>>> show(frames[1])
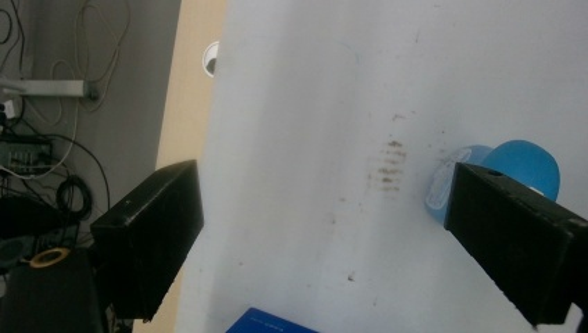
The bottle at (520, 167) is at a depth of 7.8in.
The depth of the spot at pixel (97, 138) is 53.0in.
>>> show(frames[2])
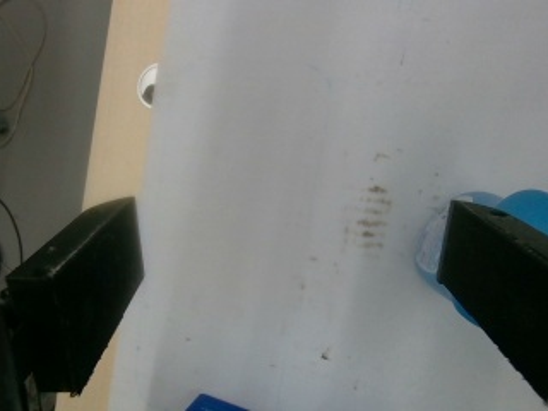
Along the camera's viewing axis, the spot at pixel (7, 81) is 50.7in out.
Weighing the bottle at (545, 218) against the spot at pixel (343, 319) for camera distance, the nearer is the bottle at (545, 218).
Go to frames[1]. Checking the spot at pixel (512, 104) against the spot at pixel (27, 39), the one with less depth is the spot at pixel (512, 104).
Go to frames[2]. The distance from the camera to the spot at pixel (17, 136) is 50.3in.
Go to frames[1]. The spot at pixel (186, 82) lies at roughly 18.6in from the camera.
